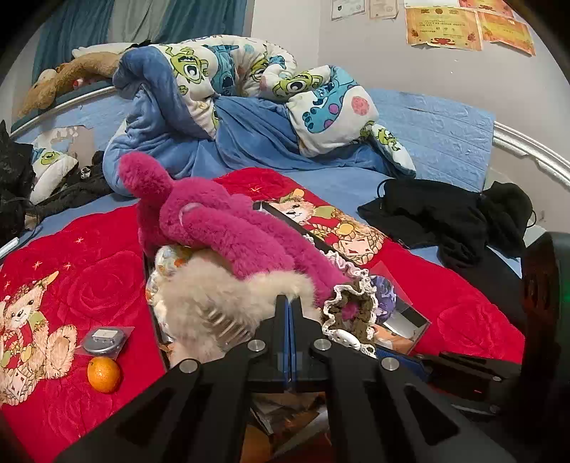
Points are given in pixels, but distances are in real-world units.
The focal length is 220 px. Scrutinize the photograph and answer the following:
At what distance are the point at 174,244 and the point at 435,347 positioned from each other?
0.274 m

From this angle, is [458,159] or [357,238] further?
[458,159]

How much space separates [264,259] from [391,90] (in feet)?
3.441

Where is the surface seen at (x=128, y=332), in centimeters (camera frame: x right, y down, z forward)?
(-17.4, 9.7, 18.0)

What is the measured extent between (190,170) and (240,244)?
0.591 meters

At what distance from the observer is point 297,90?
718 mm

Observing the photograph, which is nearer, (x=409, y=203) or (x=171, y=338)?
(x=171, y=338)

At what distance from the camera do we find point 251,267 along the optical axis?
13.2 centimetres

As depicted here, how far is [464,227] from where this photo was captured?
0.296 metres

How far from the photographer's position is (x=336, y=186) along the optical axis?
58.3cm

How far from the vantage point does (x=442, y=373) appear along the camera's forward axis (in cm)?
10.2

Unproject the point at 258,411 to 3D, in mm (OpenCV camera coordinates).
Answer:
(-15, 94, 96)

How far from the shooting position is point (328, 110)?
659 mm

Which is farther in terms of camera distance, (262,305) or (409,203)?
(409,203)

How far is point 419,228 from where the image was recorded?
38.5 centimetres

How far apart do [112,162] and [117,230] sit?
0.310 meters

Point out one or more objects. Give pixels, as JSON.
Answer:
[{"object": "orange", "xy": [104, 374]}]

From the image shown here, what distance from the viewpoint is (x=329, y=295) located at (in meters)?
0.160
